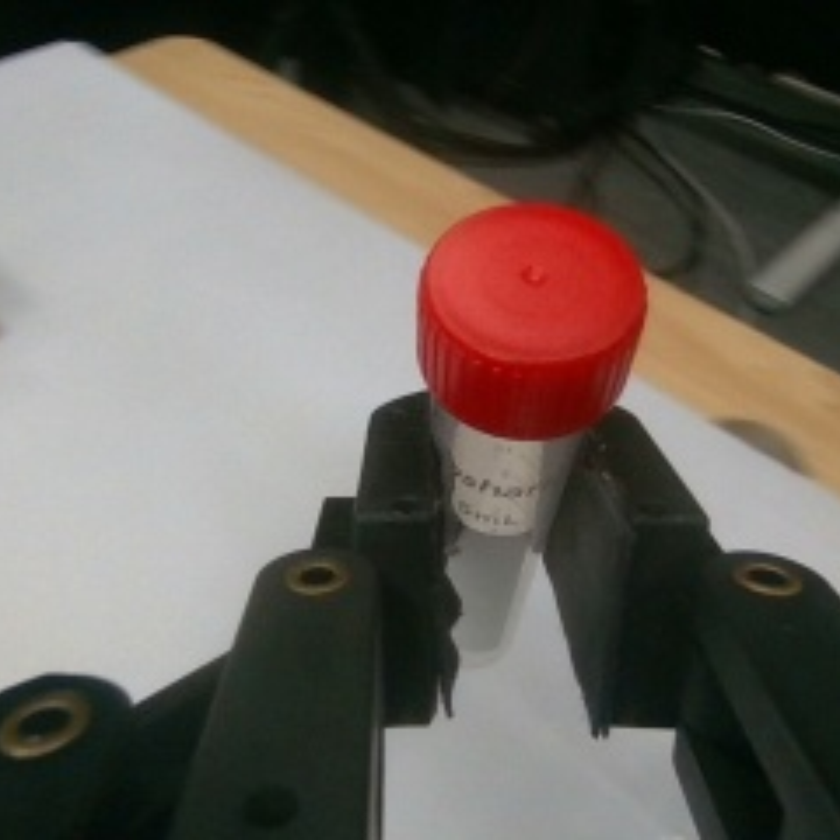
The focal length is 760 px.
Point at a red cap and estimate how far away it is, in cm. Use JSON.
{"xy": [533, 281], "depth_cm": 7.1}
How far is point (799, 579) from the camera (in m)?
0.069
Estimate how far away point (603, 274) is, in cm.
7.1
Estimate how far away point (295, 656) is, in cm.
6.0
